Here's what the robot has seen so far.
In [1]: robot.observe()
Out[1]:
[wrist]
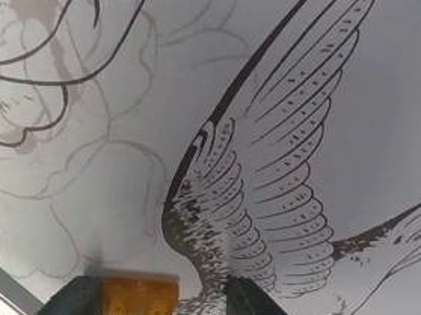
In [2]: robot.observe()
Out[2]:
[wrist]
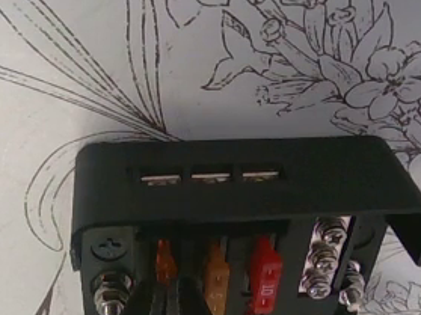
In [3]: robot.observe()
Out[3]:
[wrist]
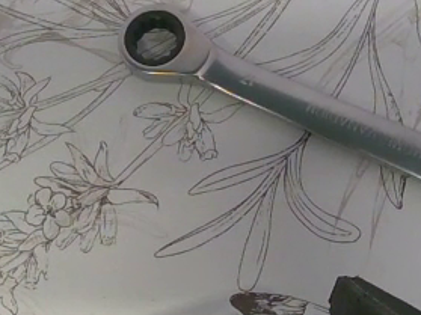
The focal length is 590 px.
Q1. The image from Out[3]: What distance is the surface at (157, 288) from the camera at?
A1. 23.6 cm

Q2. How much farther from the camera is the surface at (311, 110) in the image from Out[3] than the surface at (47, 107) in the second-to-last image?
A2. 10.3 cm

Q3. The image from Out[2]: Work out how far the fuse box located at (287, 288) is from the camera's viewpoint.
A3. 15.5 cm

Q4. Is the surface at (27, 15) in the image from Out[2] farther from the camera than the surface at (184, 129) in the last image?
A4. no

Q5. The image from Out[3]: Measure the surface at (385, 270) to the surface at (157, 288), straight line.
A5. 9.0 cm

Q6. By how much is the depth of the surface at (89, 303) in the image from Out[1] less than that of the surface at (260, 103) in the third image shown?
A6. 13.0 cm

